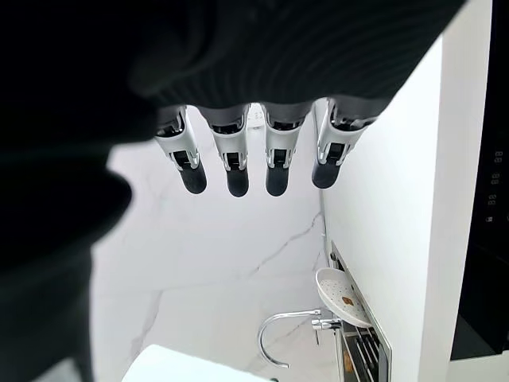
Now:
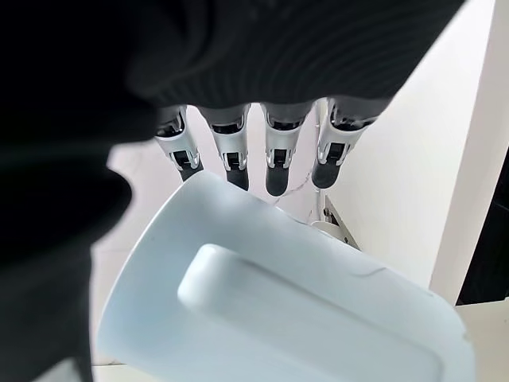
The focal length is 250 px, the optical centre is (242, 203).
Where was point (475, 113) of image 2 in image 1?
[437, 187]
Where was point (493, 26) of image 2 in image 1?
[440, 122]
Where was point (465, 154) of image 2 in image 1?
[435, 220]
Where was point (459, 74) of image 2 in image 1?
[418, 156]
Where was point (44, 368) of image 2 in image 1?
on the gripper
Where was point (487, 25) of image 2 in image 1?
[433, 122]
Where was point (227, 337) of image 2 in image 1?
out of view
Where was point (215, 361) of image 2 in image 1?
out of view
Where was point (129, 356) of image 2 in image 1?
out of view
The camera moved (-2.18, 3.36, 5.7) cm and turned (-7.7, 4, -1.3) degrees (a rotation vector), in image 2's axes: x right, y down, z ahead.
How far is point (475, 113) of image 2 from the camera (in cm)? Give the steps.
Same point in image 1: (437, 187)
Lens distortion: small
With the camera's turn undone = (437, 187) rotated by (7.7, -4, 1.3) degrees = (414, 159)
Parallax in x = 414 - 475 = -61 px
Pixels from centre = 414 - 242 = 172 px
Depth = (focal length * move right - pixels from centre * move ahead) / parallax = (250 * (-2.18) - 172 * 5.7) / (-61) = (-545 - 980.4) / (-61) = -1525.4 / (-61) = 25.0 cm
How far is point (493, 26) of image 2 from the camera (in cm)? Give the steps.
Same point in image 1: (440, 122)
Lens distortion: too large to triangulate
Depth by eye ≈ 20.1 cm
